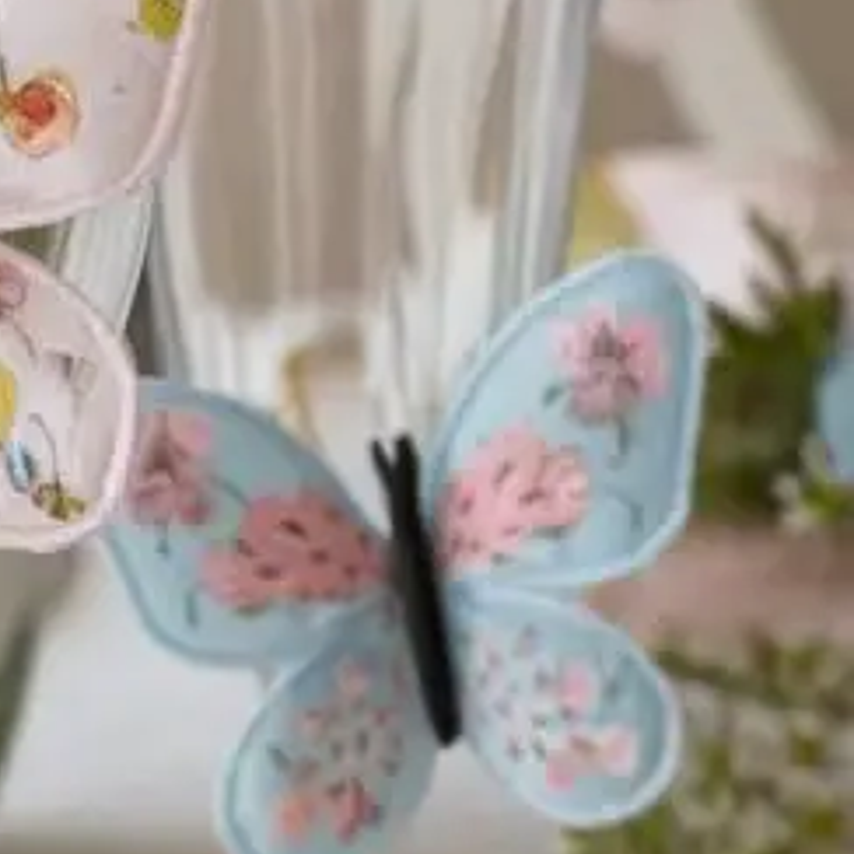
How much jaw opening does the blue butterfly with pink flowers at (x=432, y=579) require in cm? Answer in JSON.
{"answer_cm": 8.6}
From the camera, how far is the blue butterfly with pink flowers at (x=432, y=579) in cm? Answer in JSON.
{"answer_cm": 89.0}
